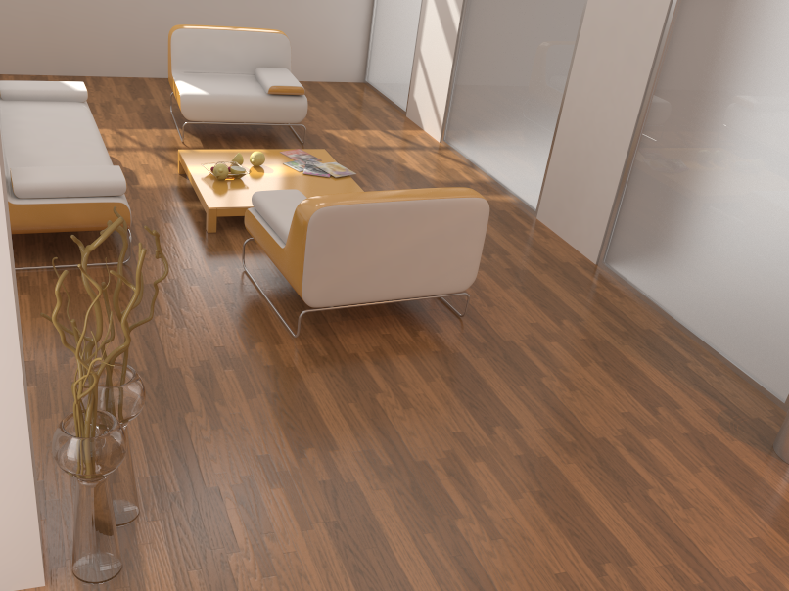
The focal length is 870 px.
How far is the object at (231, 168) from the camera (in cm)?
526.1
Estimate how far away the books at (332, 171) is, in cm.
555.0
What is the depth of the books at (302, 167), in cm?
559.4
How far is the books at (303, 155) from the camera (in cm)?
573.4
